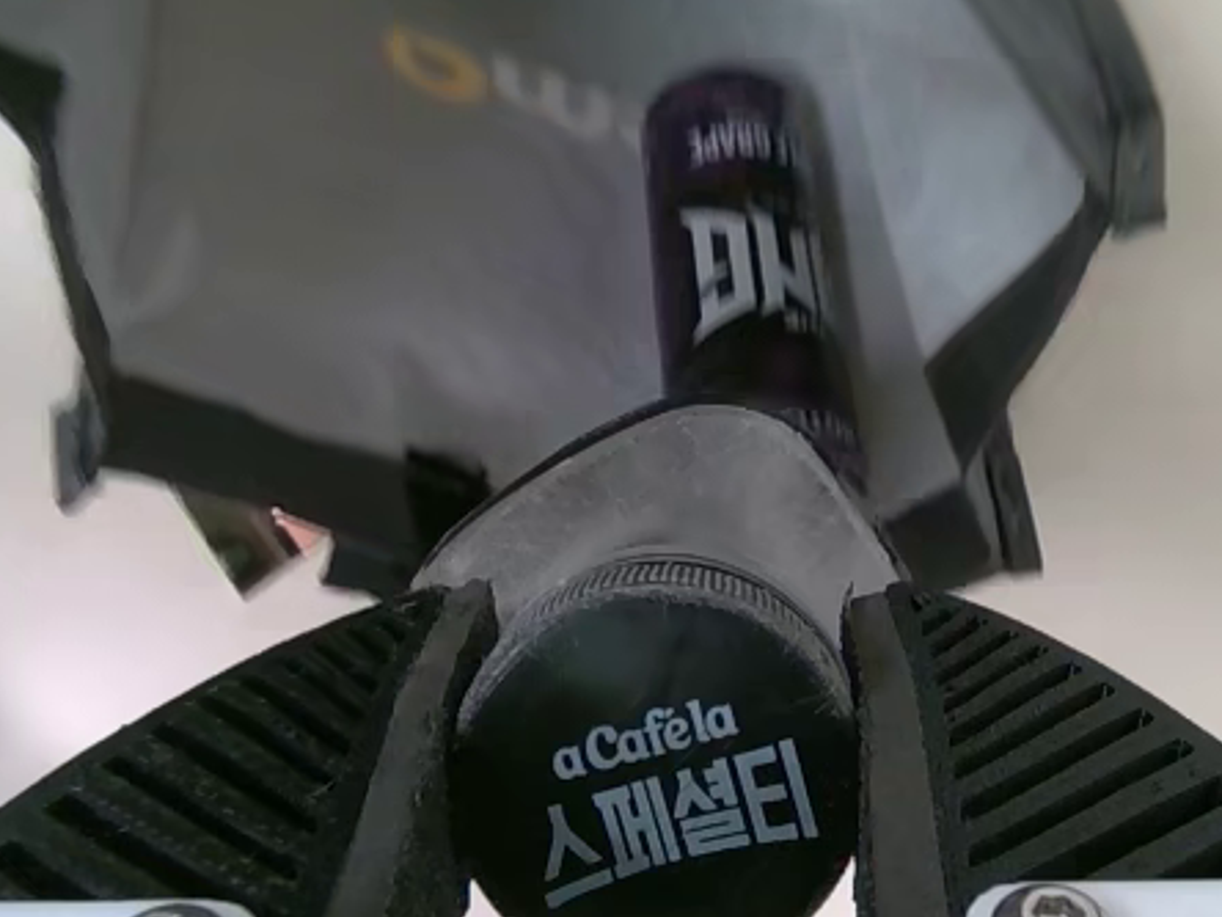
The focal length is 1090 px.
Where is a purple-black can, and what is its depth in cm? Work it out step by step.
Pixel: (741, 287)
Endpoints: (657, 297), (826, 272)
Size in the image = sqrt((826 - 657)^2 + (297 - 272)^2) = 171 px
Real size: about 5.2 cm
Distance = focal length * real size / size in the image = 1090 * 5.2 / 171 = 33.1 cm
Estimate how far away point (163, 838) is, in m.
0.078
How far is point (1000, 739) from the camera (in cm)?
9.1
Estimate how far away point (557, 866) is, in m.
0.101
